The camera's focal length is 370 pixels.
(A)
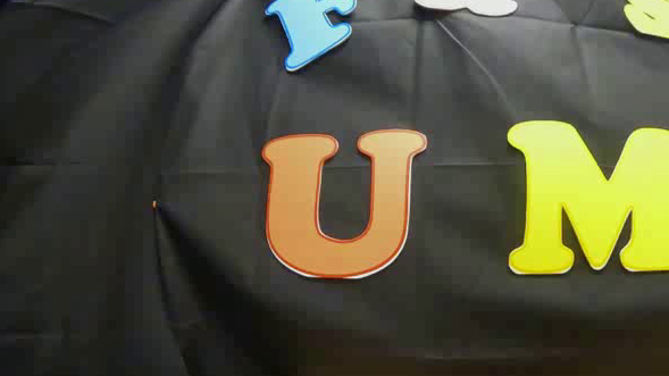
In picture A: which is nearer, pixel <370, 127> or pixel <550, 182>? pixel <550, 182>
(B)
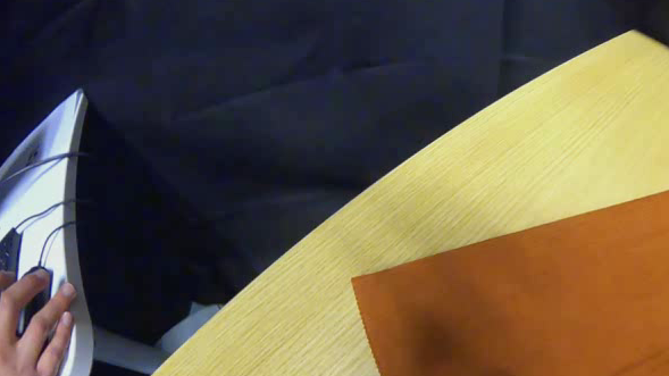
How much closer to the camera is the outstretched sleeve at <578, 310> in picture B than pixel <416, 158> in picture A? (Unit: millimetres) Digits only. 463
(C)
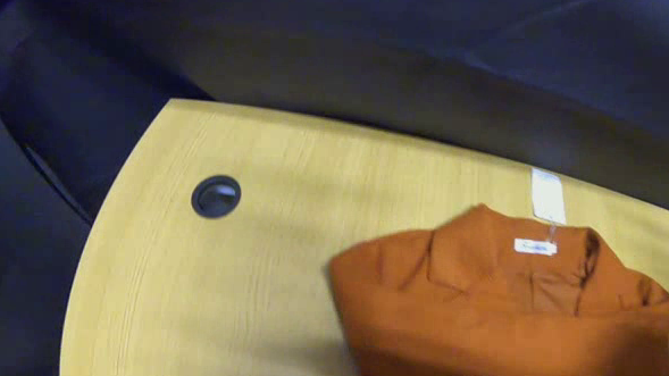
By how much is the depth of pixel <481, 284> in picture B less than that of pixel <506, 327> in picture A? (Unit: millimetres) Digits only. 335
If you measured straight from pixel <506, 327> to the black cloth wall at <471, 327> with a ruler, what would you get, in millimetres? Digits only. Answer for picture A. 60
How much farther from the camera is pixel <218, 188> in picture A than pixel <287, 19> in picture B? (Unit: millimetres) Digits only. 262
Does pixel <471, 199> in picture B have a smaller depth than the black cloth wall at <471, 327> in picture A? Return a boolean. true
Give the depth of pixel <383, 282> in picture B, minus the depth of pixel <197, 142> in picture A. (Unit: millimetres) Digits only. -555
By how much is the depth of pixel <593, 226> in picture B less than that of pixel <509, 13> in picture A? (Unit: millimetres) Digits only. 431
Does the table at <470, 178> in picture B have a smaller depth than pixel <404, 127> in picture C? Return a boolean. true
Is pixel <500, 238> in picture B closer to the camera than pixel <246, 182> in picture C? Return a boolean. true
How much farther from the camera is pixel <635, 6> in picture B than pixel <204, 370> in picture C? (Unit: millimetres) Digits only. 62
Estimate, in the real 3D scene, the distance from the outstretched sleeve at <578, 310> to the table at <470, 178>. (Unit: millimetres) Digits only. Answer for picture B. 123
